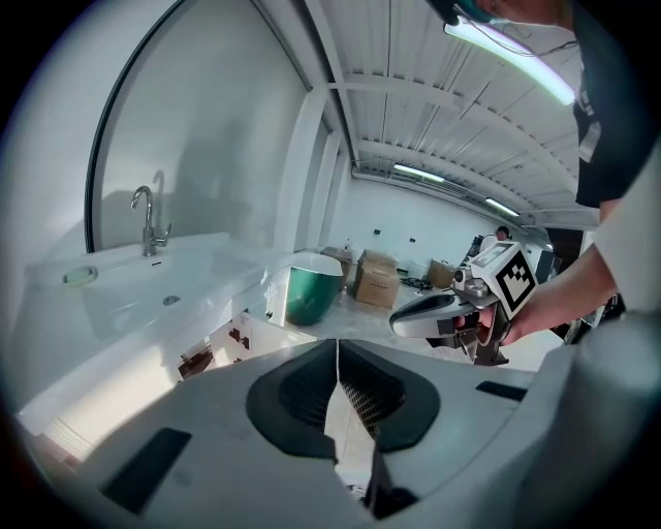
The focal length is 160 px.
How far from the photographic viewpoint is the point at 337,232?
449.6cm

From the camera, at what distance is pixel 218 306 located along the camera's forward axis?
366mm

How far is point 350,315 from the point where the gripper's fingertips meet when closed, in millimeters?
1748

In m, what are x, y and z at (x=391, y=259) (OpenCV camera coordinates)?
(0.968, -0.078, 2.450)

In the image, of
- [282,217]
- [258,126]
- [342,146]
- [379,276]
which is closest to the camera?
[258,126]

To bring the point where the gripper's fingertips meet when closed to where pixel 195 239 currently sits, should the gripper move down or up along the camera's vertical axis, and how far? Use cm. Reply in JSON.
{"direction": "up", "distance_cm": 17.9}

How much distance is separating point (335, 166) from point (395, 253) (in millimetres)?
2888

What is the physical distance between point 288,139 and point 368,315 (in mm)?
2147

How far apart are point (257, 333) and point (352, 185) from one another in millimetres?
4607

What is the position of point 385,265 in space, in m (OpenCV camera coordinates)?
(0.826, 0.006, 2.349)

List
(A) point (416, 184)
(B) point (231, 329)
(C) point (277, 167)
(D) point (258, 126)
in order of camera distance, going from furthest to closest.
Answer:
(A) point (416, 184) → (C) point (277, 167) → (D) point (258, 126) → (B) point (231, 329)

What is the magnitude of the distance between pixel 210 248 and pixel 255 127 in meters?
0.957

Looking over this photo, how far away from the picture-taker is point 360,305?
80.59 inches

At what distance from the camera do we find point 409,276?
4.107 m

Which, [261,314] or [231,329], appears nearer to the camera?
[231,329]

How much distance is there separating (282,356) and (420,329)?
0.169 metres

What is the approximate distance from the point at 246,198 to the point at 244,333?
1018 mm

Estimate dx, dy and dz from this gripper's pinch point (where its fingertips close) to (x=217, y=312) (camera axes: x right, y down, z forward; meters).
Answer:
(-0.327, 0.080, 0.255)

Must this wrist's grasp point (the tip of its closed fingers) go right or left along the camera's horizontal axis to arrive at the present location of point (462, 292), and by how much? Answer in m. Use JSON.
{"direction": "right", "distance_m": 0.168}

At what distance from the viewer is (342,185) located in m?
3.355

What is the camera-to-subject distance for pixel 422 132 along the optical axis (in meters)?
1.913

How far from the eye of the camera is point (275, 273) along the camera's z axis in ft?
2.133

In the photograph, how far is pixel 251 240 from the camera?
128.1 cm

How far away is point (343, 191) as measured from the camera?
143.72 inches

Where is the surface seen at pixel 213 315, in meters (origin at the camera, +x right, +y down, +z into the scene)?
(-0.323, 0.139, 0.352)

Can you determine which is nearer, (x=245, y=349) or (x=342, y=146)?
(x=245, y=349)
